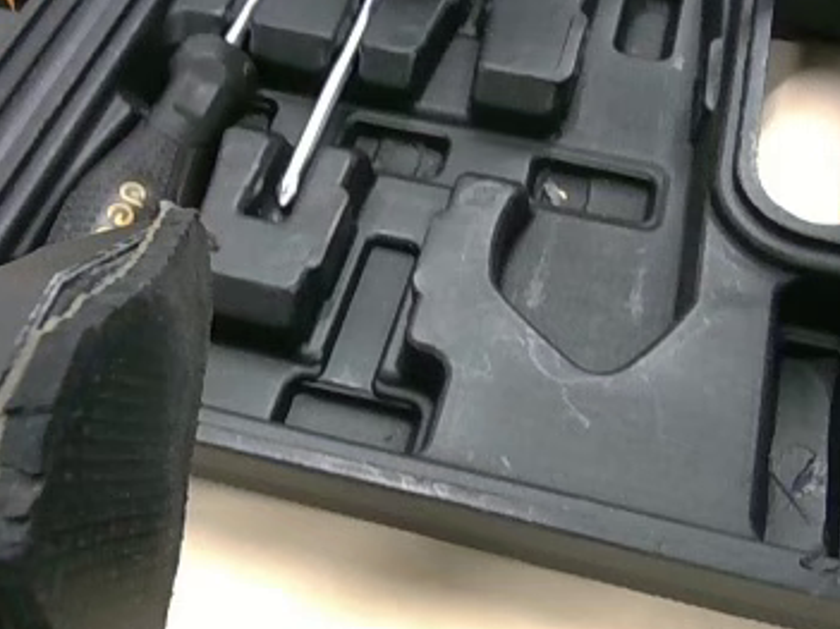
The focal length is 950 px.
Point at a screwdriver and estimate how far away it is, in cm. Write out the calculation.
Location: (163, 163)
Endpoints: (177, 52), (247, 104)
Span in the image = √((247 − 177)² + (104 − 52)²) = 87 px
True span ≈ 1.9 cm
Depth = focal length × true span / span in the image = 950 × 1.9 / 87 = 20.7 cm
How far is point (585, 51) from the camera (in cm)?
22.4
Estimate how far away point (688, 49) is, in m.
0.233
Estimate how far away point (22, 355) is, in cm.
6.4
